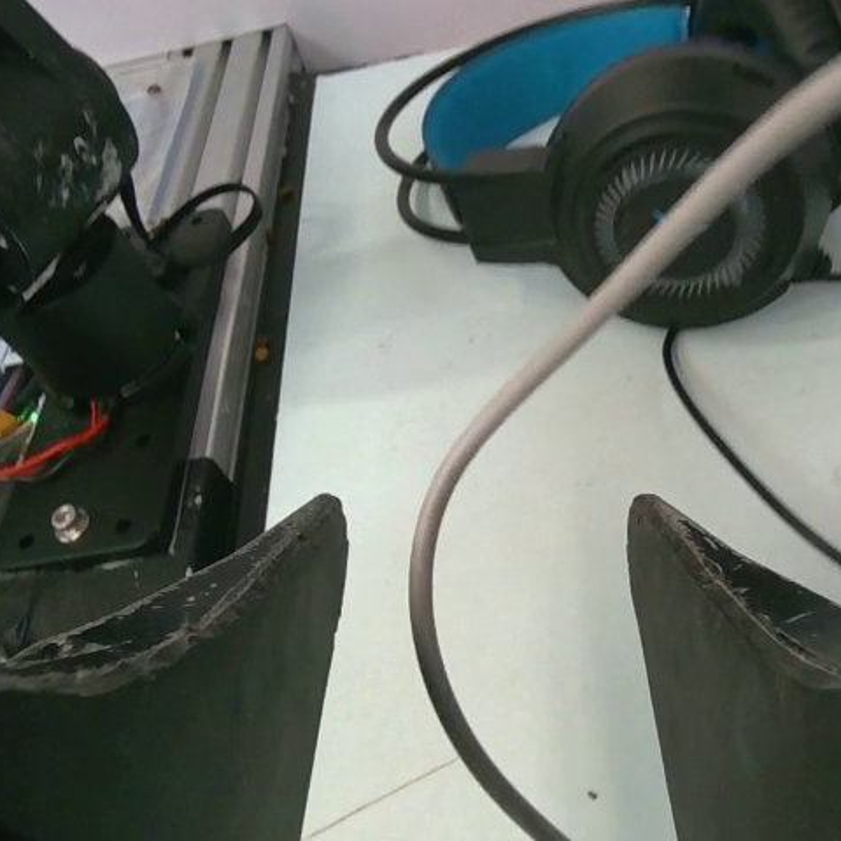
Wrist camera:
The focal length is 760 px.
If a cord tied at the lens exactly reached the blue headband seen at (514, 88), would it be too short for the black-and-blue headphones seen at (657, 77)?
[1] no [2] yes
[1] no
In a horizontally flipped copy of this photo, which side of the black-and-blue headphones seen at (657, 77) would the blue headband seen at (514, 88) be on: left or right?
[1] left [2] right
[2] right
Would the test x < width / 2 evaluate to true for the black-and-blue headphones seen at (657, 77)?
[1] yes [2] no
[2] no
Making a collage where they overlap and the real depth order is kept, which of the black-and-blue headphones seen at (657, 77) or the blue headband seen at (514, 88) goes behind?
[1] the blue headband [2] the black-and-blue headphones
[1] the blue headband
